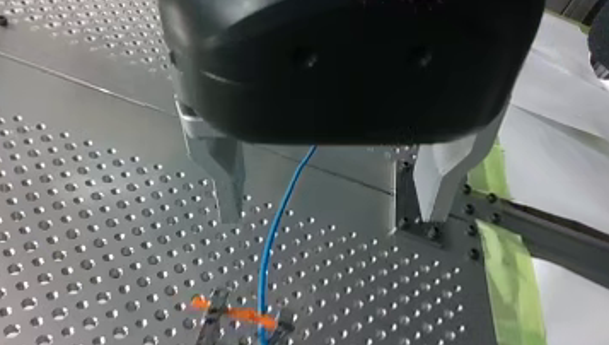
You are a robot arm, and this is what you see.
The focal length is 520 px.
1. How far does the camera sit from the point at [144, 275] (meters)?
0.365
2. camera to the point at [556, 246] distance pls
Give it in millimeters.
556
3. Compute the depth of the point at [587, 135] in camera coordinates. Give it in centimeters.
74.8
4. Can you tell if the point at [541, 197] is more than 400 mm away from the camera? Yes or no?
yes
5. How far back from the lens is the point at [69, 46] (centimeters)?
51.2
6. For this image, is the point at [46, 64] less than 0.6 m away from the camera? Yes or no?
yes
